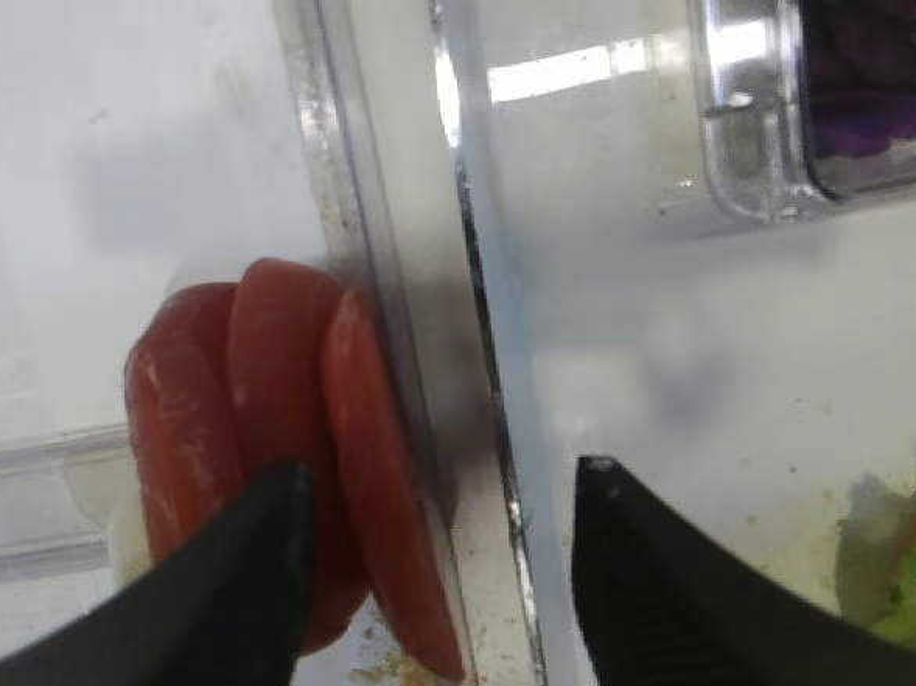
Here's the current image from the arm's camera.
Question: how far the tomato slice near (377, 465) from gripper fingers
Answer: 20 millimetres

